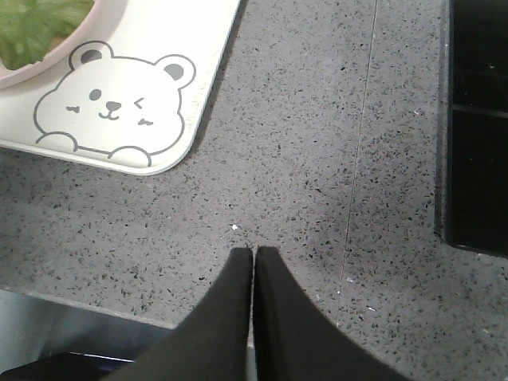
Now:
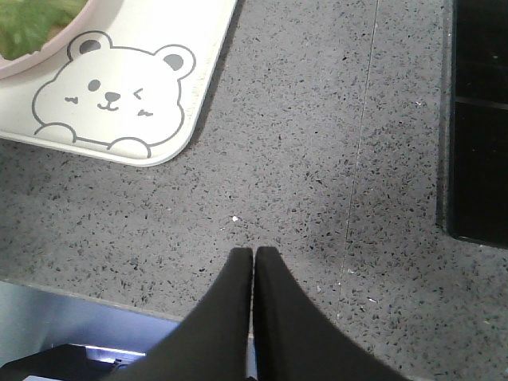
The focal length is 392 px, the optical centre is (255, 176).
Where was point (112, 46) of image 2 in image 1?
[113, 56]
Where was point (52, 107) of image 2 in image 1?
[53, 116]
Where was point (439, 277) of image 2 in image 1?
[438, 286]
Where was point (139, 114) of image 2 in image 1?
[139, 123]
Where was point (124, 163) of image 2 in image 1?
[125, 172]
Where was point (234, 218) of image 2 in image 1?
[234, 227]
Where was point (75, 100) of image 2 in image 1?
[76, 109]
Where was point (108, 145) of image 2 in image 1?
[109, 154]
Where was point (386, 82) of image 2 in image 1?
[384, 92]
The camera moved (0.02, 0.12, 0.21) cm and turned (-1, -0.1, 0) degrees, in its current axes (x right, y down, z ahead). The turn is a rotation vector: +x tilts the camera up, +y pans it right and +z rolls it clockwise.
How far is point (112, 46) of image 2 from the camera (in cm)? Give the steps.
Match in image 1: (113, 56)
Lens distortion: small
With the camera's turn undone = (113, 56) rotated by (1, 0.1, 0) degrees = (113, 49)
Shift in y = 49 - 46 = 3 px, too small to triangulate
Depth: about 31.3 cm
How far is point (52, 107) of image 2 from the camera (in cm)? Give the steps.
Match in image 1: (53, 116)
Lens distortion: small
With the camera's turn undone = (53, 116) rotated by (1, 0.1, 0) degrees = (53, 109)
Shift in y = 109 - 107 = 2 px, too small to triangulate
Depth: about 29.0 cm
